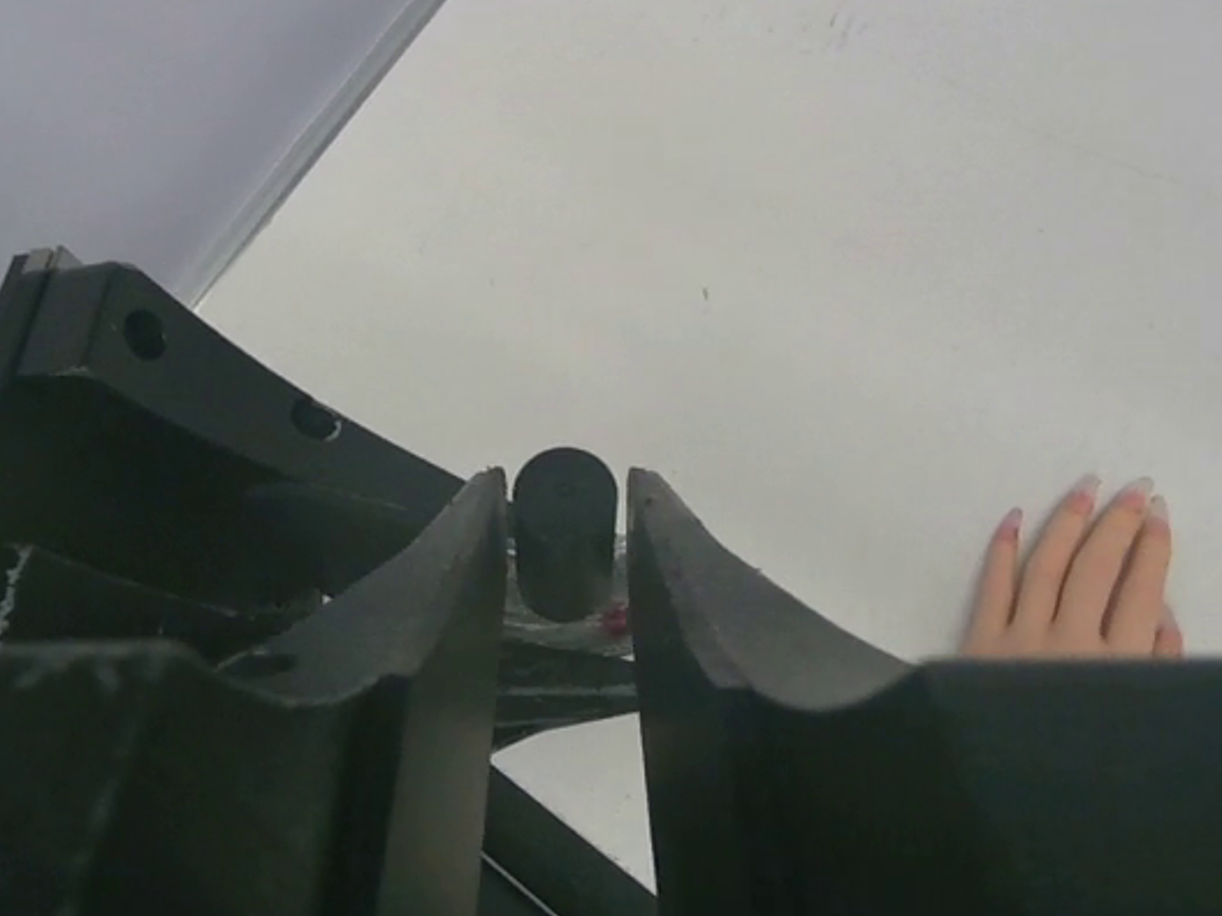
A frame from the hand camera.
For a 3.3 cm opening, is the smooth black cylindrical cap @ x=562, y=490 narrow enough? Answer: yes
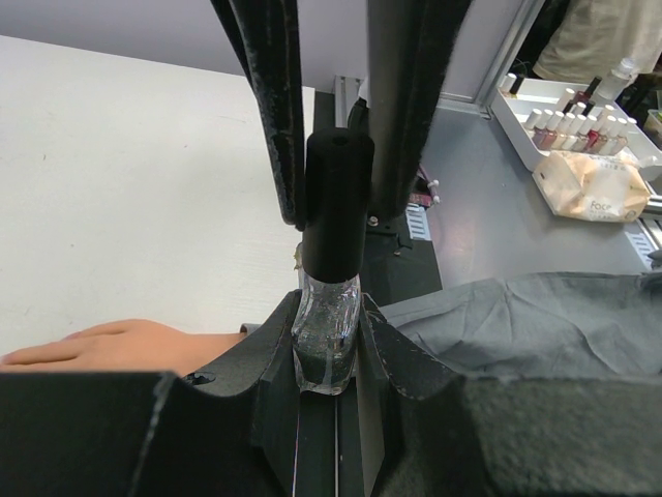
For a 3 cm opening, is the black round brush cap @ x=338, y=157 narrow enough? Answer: yes
